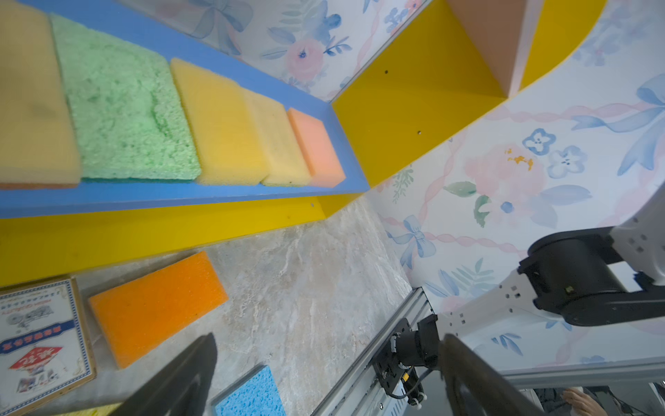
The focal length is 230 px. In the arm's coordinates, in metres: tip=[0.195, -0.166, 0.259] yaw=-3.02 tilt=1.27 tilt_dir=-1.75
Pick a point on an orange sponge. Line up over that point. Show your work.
Orange sponge: pixel (149, 308)
Going straight down, the gripper lands at: (151, 391)
Error right in the picture ≈ -0.033 m
Error up in the picture ≈ 0.065 m
Picture right, in the arm's axes = (cos(yaw), sin(yaw)) = (cos(-3.02), sin(-3.02)) = (-0.993, -0.121)
Picture up, in the arm's axes = (-sin(yaw), cos(yaw)) = (0.121, -0.993)
Move = error right * picture right + error up * picture up = -0.033 * (-0.993, -0.121) + 0.065 * (0.121, -0.993) = (0.041, -0.061) m
New position = tip + move = (0.195, -0.166) + (0.041, -0.061) = (0.236, -0.227) m
Length of the move = sqrt(0.041^2 + (-0.061)^2) = 0.073 m
Lined up before the move (within 0.02 m)? 0.073 >= 0.02, so no
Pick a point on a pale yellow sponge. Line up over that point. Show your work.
Pale yellow sponge: pixel (225, 132)
Going straight down, the gripper lands at: (151, 391)
Error right in the picture ≈ -0.053 m (measured in the arm's xy plane; from this camera angle, the point appears right of the landing spot)
Error up in the picture ≈ 0.174 m
Picture right, in the arm's axes = (cos(yaw), sin(yaw)) = (cos(-3.02), sin(-3.02)) = (-0.993, -0.121)
Picture up, in the arm's axes = (-sin(yaw), cos(yaw)) = (0.121, -0.993)
Move = error right * picture right + error up * picture up = -0.053 * (-0.993, -0.121) + 0.174 * (0.121, -0.993) = (0.074, -0.166) m
New position = tip + move = (0.195, -0.166) + (0.074, -0.166) = (0.269, -0.332) m
Length of the move = sqrt(0.074^2 + (-0.166)^2) = 0.182 m
Lined up before the move (within 0.02 m)? 0.182 >= 0.02, so no
